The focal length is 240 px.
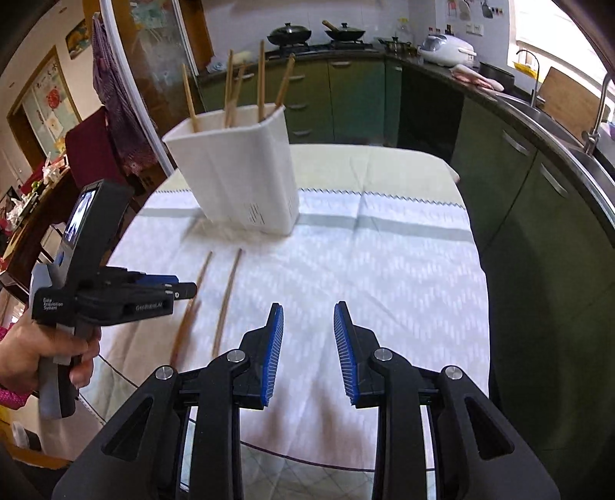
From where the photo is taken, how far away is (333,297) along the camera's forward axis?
0.816 feet

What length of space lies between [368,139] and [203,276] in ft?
5.90

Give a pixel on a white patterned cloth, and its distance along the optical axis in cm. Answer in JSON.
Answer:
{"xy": [384, 269], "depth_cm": 25.9}

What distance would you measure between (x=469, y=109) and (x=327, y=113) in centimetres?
110.7

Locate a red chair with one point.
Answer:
[92,154]

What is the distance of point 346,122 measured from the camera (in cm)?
155.0

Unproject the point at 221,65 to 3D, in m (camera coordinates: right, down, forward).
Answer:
(-0.613, -1.377, 1.245)

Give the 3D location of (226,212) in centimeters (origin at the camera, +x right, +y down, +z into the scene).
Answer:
(-10.5, -5.6, 30.0)

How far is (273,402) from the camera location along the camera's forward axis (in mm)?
191

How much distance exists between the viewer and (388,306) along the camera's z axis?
233 mm

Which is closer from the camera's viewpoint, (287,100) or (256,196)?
(256,196)

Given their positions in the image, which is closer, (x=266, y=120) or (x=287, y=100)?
(x=266, y=120)

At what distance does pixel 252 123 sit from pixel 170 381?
255 mm

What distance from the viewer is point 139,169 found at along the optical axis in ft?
3.55

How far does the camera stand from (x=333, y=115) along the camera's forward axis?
1.50 metres

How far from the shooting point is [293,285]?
264mm

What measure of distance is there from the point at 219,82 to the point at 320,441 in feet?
5.86

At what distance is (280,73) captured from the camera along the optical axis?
3.986 ft

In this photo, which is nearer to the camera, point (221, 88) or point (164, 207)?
point (164, 207)
